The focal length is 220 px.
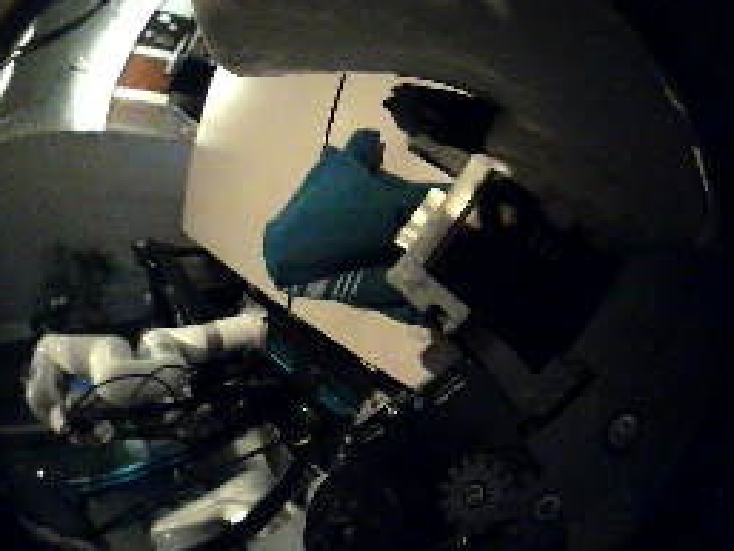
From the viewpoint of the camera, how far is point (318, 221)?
17.7cm

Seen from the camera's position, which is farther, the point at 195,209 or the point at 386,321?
the point at 195,209

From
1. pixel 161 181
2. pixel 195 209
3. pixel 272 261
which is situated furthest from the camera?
pixel 161 181

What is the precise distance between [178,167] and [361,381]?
214.6 cm

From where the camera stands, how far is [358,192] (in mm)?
167

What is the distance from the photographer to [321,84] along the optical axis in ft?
1.136

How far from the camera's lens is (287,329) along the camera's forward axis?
519 millimetres

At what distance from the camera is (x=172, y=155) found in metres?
1.190

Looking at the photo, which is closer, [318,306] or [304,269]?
[304,269]

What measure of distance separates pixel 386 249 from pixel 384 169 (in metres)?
0.191

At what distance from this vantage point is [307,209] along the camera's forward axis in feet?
0.601

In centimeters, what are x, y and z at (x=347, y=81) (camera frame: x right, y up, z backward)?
(-2.3, 37.0, -32.3)

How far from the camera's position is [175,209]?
1.483 meters

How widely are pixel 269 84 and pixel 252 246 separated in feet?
1.525

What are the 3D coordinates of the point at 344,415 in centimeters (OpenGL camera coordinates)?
(-4.4, -33.0, -45.3)

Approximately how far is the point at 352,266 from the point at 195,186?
3.083ft

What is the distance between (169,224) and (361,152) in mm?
2243

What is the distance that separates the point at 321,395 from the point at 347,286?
0.413 m

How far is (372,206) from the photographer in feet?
0.541

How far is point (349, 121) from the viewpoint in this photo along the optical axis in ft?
1.083

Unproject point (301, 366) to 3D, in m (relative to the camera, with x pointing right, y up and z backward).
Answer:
(-0.161, -0.234, -0.506)

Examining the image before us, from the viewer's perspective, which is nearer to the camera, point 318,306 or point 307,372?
point 318,306

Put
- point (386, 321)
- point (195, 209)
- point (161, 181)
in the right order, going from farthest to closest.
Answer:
point (161, 181)
point (195, 209)
point (386, 321)
